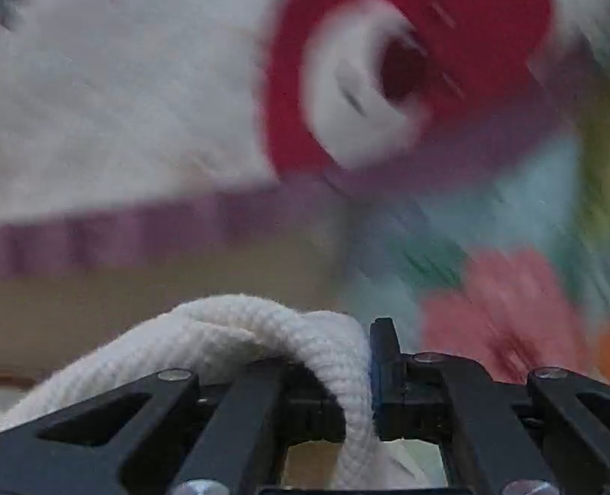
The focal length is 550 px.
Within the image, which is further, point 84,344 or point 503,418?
point 84,344

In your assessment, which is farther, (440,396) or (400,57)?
(400,57)

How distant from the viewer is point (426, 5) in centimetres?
31.8

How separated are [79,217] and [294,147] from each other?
167mm

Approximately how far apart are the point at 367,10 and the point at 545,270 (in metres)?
0.214

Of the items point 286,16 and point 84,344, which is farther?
point 84,344

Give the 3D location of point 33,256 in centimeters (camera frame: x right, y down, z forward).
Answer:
(-21.1, 1.0, 39.6)

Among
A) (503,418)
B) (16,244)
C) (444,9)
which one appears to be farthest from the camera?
(16,244)

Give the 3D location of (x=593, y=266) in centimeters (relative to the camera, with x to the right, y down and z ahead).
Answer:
(20.3, 1.6, 35.7)

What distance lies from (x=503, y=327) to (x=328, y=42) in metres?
0.230

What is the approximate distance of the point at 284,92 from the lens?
34.4 centimetres

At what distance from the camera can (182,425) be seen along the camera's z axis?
81mm

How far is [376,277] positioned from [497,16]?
20.1 cm

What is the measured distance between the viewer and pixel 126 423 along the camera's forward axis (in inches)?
3.18

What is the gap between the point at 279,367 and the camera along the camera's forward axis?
9.6 cm

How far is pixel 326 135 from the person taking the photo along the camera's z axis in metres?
0.350

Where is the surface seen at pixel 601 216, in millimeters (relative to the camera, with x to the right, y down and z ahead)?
(208, -19, 353)

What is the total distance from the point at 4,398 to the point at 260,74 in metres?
0.347

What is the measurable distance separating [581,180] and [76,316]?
15.88 inches

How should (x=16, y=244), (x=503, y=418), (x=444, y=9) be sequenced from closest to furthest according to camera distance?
(x=503, y=418)
(x=444, y=9)
(x=16, y=244)

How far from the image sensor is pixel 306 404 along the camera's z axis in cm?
9.2

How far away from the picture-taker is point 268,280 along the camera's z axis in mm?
428

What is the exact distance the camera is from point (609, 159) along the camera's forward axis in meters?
0.346
